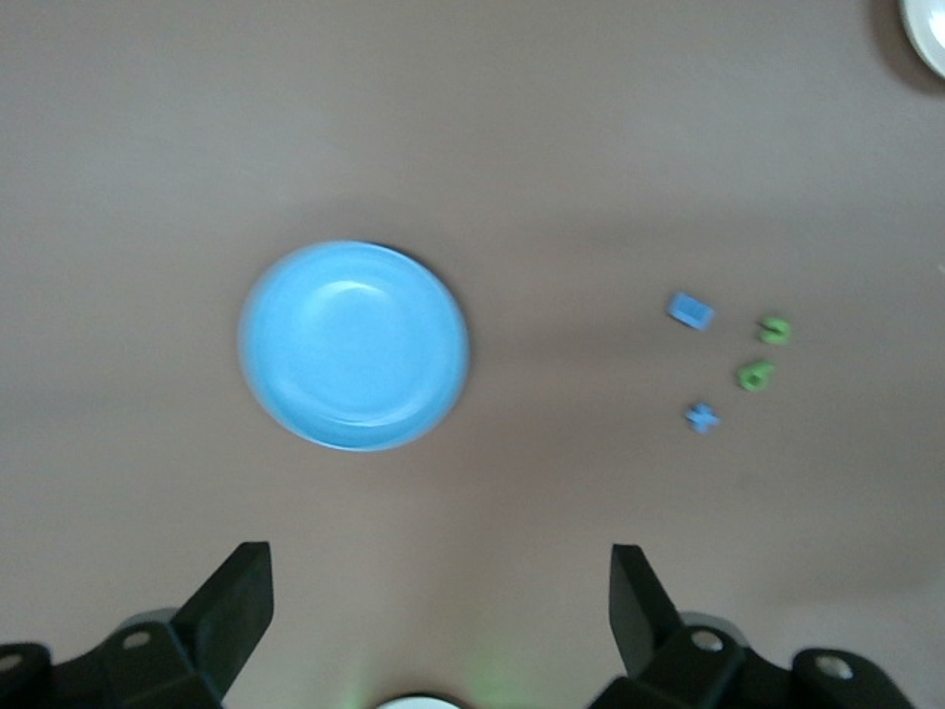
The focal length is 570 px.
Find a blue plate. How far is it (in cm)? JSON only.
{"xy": [352, 333], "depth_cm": 54.3}
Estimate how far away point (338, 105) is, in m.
0.491
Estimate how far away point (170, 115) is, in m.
0.484
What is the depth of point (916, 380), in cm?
60.4
